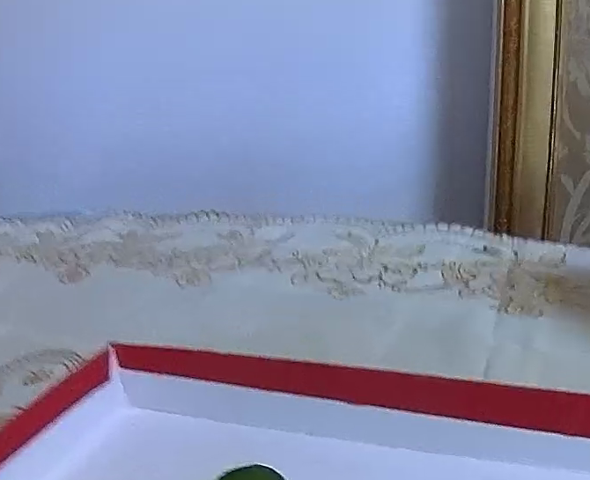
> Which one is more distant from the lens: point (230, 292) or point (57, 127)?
point (57, 127)
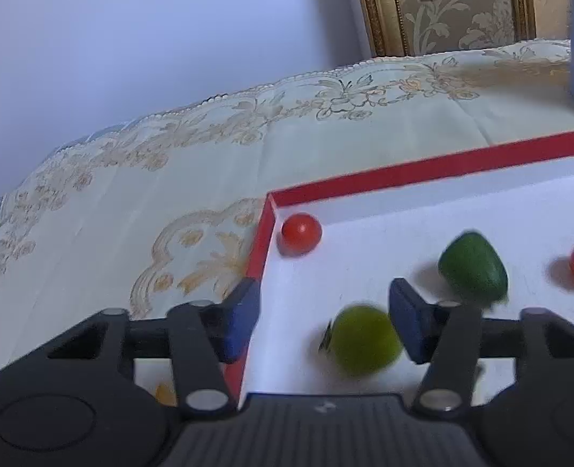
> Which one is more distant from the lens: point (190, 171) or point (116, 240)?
point (190, 171)
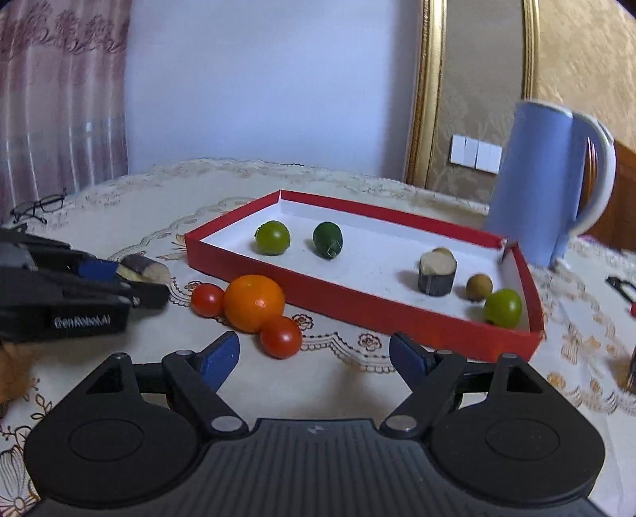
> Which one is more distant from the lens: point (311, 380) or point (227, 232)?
point (227, 232)
